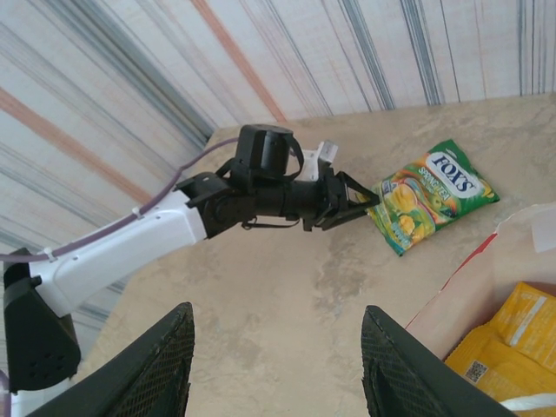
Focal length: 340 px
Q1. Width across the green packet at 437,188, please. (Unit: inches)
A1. ~6.2 in

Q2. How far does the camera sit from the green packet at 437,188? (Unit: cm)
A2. ~48.9 cm

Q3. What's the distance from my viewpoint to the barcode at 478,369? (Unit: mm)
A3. ~258 mm

